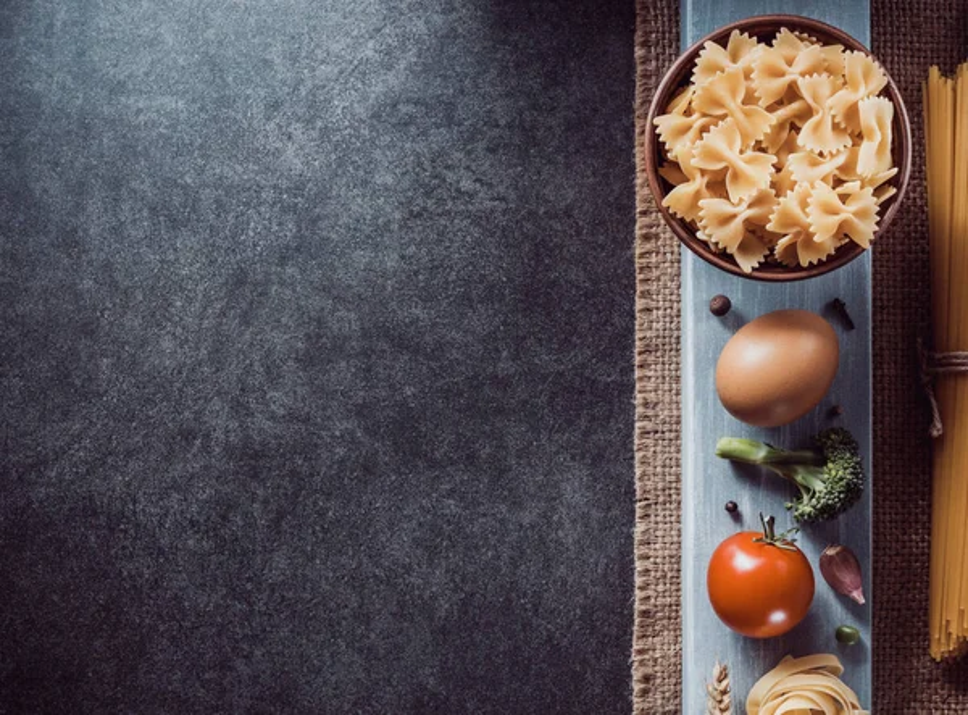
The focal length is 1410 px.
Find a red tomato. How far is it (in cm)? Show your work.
Location: (759, 585)
Opposite edges: (713, 554), (804, 615)
Span in pixels = sqrt((804 - 713)^2 + (615 - 554)^2) = 110 px
Actual span: about 4.8 cm
Depth = focal length * actual span / span in pixels = 1410 * 4.8 / 110 = 61.5 cm
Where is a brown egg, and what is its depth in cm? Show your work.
Location: (778, 367)
Opposite edges: (726, 407), (830, 326)
Span in pixels = sqrt((830 - 726)^2 + (407 - 326)^2) = 132 px
Actual span: about 5.6 cm
Depth = focal length * actual span / span in pixels = 1410 * 5.6 / 132 = 59.8 cm
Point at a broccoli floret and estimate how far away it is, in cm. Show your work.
Location: (809, 472)
Opposite edges: (717, 444), (862, 488)
Span in pixels = sqrt((862 - 717)^2 + (488 - 444)^2) = 152 px
Actual span: about 6.8 cm
Depth = focal length * actual span / span in pixels = 1410 * 6.8 / 152 = 63.1 cm
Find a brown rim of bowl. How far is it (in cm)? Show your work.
Location: (681, 79)
Opposite edges: (678, 60), (878, 234)
Span in pixels = sqrt((878 - 678)^2 + (234 - 60)^2) = 265 px
Actual span: about 11.3 cm
Depth = focal length * actual span / span in pixels = 1410 * 11.3 / 265 = 60.1 cm
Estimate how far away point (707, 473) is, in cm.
65.3
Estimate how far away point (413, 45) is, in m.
0.788
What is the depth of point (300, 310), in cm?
78.6
